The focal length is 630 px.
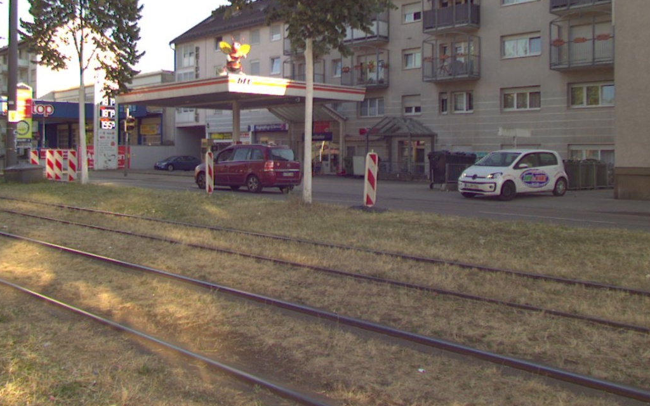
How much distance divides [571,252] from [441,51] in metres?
32.7

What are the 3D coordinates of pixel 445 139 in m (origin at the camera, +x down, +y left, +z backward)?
(-3.85, -7.31, -39.48)

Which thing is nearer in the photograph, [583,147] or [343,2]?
[343,2]

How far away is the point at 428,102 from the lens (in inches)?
1582

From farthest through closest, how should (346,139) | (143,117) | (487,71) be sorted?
(143,117) → (346,139) → (487,71)

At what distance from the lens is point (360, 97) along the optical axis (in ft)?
131

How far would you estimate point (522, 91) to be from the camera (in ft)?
119

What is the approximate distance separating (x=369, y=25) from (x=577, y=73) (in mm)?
24648

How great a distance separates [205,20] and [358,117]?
25.0 m

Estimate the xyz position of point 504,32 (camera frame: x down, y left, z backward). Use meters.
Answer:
(-9.46, -10.15, -36.50)

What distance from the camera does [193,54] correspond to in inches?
2228

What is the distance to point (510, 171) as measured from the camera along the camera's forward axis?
19.1 meters

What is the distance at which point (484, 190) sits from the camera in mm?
19405

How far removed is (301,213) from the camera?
40.9 feet

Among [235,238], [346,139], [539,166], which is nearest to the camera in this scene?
[235,238]

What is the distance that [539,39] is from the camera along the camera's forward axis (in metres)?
35.1

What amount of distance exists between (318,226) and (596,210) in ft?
29.4

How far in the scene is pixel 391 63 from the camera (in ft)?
137

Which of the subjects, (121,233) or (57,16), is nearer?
(121,233)

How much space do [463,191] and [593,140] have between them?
17.0 meters

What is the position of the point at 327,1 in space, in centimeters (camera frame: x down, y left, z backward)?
(-386, -5, -1224)

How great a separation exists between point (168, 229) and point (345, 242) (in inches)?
128

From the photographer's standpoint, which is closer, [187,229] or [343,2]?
[187,229]
